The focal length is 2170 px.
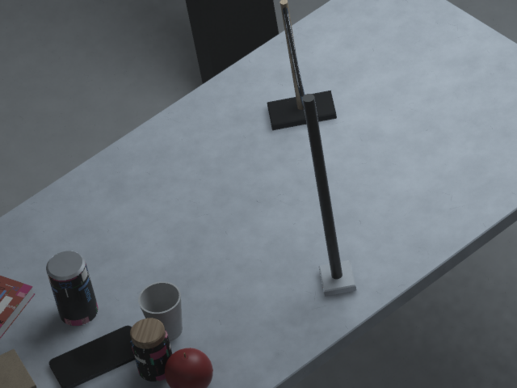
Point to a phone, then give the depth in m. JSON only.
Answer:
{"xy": [93, 358], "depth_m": 3.568}

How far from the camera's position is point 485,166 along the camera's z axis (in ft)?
12.378

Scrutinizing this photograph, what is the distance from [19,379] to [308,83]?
847 mm

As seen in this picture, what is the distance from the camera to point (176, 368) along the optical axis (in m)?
3.451

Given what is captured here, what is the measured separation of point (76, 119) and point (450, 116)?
149.0 cm

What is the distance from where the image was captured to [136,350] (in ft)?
11.399

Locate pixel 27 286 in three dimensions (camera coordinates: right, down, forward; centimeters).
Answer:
(-39.4, 15.7, 368.9)

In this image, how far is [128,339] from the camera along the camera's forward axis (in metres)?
3.588

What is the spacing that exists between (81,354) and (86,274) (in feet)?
0.435

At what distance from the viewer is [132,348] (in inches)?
137.18

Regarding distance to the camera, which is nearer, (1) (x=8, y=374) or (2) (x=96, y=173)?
(1) (x=8, y=374)

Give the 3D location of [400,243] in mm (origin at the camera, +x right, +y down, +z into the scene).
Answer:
(240, 84, 3669)

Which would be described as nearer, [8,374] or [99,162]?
[8,374]

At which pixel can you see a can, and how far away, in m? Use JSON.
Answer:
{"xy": [72, 288], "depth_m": 3.565}

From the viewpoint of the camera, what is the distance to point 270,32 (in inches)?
198.38

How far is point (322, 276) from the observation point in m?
3.620

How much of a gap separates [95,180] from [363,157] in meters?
0.481

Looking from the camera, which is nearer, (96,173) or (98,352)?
(98,352)

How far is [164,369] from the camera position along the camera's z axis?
3.503 m
